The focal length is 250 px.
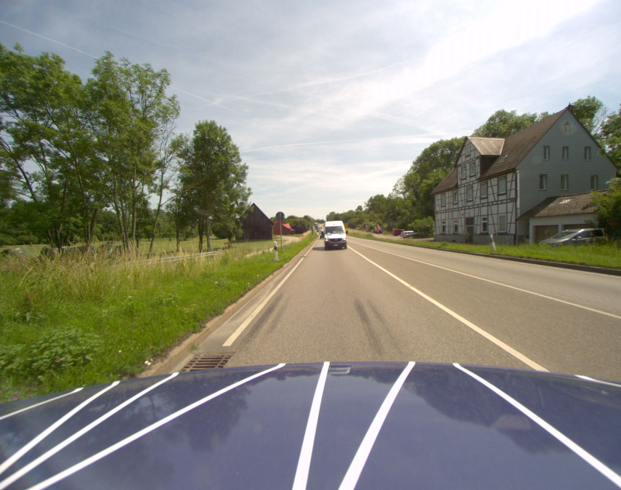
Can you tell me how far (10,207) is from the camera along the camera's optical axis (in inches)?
593

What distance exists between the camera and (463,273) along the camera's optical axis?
29.3ft

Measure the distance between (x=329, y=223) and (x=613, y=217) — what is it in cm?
2129

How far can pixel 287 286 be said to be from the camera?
8.34 metres

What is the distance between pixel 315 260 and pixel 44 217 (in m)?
16.5

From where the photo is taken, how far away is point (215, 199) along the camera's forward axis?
24.8 metres

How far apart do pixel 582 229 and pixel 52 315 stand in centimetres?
3022

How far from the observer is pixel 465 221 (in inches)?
1300

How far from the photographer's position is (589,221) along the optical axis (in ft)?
58.4

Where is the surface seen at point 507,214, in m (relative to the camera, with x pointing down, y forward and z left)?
(-3.32, 25.99, -21.57)

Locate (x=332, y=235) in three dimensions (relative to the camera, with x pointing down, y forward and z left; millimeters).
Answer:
(-919, 22904, -2083)

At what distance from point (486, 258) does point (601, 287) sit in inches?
264

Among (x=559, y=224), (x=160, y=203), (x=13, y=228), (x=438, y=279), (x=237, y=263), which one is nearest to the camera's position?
(x=438, y=279)

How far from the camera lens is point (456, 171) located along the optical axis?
38.9 metres

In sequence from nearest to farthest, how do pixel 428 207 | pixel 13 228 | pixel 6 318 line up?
pixel 6 318 < pixel 13 228 < pixel 428 207

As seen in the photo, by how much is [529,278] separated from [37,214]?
24.7m

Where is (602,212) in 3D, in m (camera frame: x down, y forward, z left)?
(-2.29, 16.66, -21.10)

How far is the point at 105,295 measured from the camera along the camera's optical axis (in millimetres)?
5194

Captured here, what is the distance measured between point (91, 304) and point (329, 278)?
6.39m

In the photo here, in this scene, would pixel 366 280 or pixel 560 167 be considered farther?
pixel 560 167

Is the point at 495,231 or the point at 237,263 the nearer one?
the point at 237,263

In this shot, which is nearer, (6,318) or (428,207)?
(6,318)

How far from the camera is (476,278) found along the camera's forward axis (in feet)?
25.8
